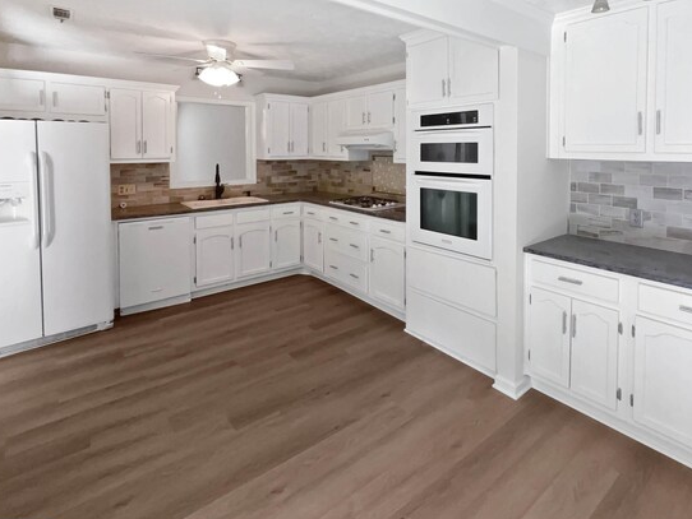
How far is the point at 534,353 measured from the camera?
2.82 m

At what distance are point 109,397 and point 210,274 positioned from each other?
2.06 m

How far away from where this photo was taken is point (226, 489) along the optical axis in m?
2.15

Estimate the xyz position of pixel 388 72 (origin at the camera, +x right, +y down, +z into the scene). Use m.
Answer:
(0.48, -2.07, 4.78)

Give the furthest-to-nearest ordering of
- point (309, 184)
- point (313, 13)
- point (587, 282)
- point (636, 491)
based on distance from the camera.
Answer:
point (309, 184)
point (313, 13)
point (587, 282)
point (636, 491)

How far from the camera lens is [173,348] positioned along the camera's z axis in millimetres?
3684

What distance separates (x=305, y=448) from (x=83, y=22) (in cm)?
342

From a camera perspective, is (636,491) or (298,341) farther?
(298,341)

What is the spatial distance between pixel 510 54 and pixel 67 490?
3.29 meters

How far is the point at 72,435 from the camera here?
2582mm

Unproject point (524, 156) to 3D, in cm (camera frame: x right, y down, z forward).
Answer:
(113, -65, 270)

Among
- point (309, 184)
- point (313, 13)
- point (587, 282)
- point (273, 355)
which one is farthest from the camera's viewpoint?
point (309, 184)

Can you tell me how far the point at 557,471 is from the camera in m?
2.16

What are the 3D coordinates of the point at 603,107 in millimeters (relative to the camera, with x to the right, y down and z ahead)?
(1552, -917, 2542)

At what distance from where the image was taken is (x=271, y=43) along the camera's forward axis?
3.84 meters

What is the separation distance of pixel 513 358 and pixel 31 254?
3644 millimetres

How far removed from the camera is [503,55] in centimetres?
261

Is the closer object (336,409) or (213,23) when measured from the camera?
(336,409)

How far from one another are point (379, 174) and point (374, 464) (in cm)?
366

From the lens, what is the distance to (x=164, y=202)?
201 inches

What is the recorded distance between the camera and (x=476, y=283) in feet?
9.97

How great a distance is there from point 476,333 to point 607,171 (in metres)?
1.43

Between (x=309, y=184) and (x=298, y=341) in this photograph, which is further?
(x=309, y=184)
